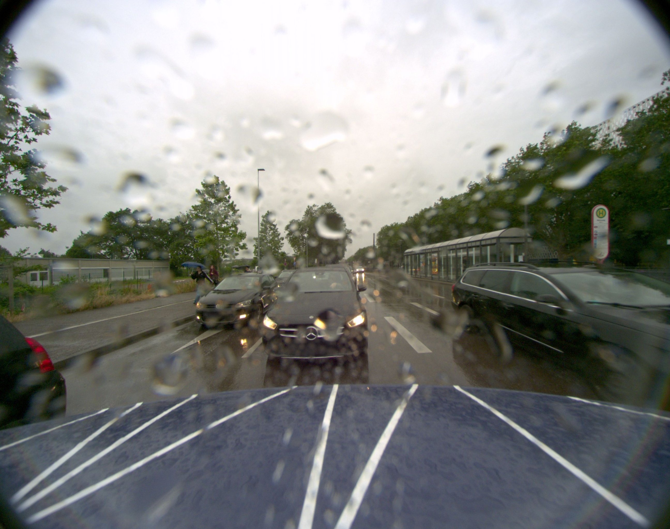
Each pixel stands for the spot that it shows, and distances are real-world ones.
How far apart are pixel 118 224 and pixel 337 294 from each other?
72.9m

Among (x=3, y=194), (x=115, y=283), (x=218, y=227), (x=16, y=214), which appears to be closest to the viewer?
(x=3, y=194)

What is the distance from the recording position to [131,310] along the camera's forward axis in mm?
8903

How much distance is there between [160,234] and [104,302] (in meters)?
63.3

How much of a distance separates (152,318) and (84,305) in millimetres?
2821

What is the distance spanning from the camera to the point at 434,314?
25.2ft

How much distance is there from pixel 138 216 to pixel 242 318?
70012 millimetres

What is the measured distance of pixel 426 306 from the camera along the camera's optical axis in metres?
8.98

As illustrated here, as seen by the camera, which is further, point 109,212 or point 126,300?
point 109,212

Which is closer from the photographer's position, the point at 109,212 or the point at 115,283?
the point at 115,283

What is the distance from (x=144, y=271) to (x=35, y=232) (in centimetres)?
4994

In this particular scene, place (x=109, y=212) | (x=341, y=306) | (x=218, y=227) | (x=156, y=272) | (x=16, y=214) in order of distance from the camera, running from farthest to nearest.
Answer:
(x=109, y=212), (x=156, y=272), (x=218, y=227), (x=16, y=214), (x=341, y=306)

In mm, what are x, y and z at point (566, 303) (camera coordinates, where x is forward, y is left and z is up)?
(4101, -4008, -641)

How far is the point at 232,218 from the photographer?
1951cm

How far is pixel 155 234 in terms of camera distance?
185 ft

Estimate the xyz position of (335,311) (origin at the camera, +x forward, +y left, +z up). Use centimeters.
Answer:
(393, 2, -74)

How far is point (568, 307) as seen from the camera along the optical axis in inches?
157

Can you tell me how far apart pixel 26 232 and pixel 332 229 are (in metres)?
56.8

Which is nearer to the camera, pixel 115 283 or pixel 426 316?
pixel 426 316

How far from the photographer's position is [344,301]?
4.41m

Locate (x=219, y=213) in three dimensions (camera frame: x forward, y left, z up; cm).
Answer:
(2022, 1003, 462)

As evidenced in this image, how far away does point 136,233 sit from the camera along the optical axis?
55.0 m

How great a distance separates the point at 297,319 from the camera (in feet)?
12.0
